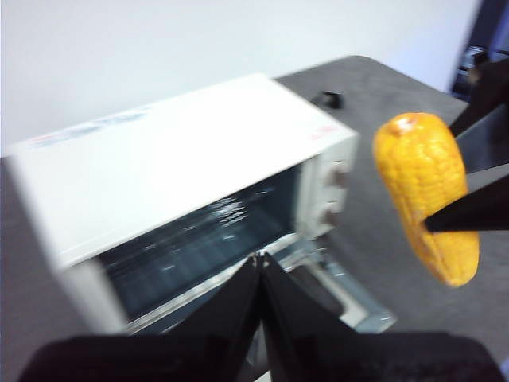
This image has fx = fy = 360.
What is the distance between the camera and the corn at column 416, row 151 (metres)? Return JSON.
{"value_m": 0.182}
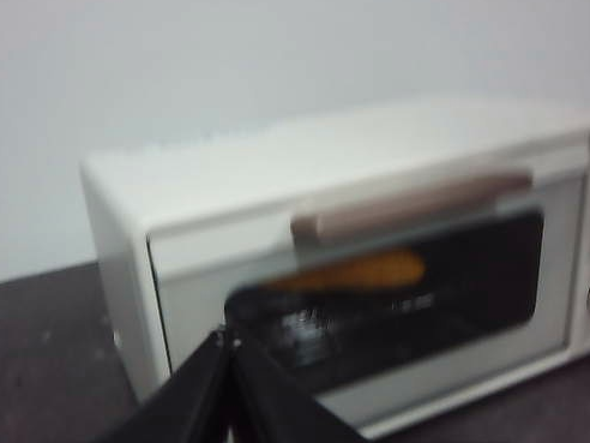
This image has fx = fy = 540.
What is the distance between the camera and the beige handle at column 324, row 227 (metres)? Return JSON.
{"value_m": 0.259}
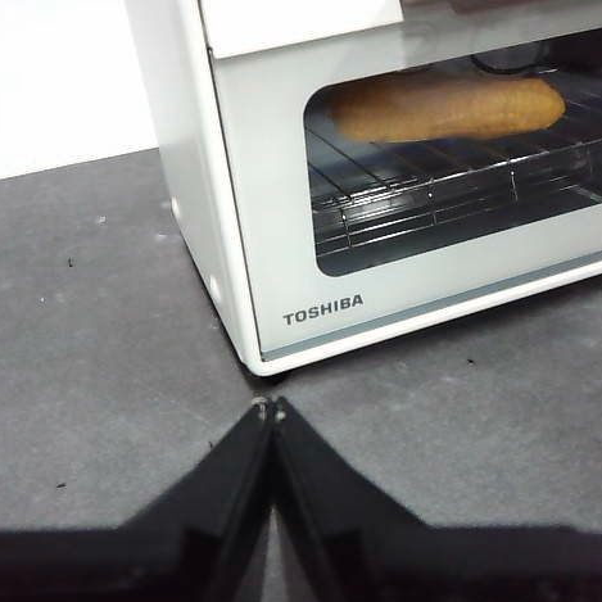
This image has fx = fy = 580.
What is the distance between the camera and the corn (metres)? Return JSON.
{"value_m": 0.311}
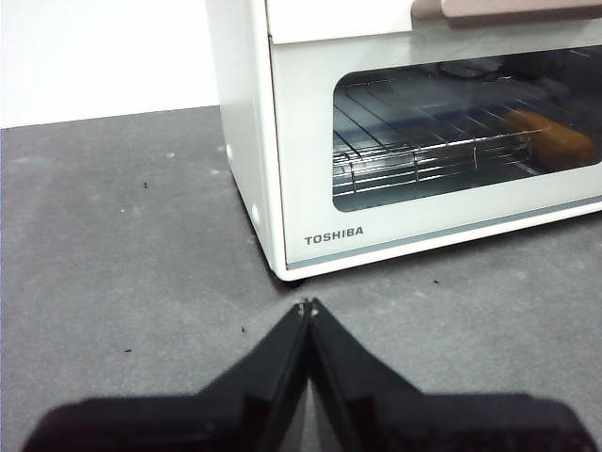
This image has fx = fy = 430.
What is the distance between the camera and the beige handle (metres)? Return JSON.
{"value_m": 0.211}
